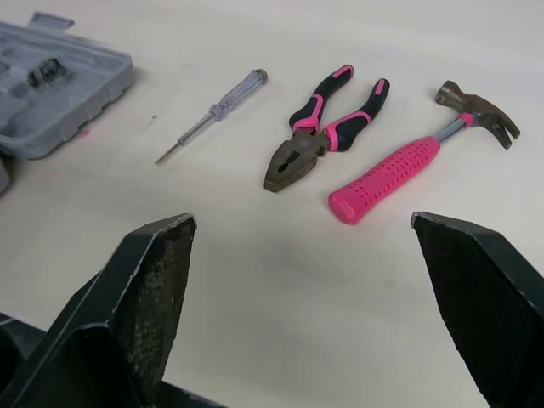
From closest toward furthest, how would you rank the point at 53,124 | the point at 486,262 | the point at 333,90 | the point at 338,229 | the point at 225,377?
the point at 486,262 → the point at 225,377 → the point at 338,229 → the point at 53,124 → the point at 333,90

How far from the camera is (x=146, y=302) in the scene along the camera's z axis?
6.5 cm

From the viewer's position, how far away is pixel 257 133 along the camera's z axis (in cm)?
24.3

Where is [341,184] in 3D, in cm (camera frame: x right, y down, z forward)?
(4.5, -1.2, 21.5)

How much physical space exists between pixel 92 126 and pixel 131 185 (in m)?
0.070

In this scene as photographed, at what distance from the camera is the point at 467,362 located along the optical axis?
7.5cm

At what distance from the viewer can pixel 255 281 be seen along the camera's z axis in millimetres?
171

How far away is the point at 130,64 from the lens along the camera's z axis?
26.9 cm

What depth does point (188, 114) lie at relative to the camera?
25.5 centimetres

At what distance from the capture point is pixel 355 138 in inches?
9.50

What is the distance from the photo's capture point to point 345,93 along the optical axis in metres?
0.274

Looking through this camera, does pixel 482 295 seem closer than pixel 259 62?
Yes

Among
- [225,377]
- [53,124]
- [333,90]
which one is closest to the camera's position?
[225,377]

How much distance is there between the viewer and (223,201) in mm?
206

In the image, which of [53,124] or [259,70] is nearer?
[53,124]

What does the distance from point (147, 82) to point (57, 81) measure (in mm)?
72

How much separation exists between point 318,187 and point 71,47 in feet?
0.807

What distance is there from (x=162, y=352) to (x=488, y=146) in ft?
0.850

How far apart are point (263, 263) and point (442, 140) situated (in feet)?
0.530

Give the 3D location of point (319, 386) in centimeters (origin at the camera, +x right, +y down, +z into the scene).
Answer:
(2.0, 7.6, 13.5)

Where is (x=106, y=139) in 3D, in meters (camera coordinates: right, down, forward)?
(-0.118, -0.046, 0.235)

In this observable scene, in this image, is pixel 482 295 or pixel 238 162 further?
pixel 238 162

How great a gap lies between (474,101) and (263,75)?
6.75 inches
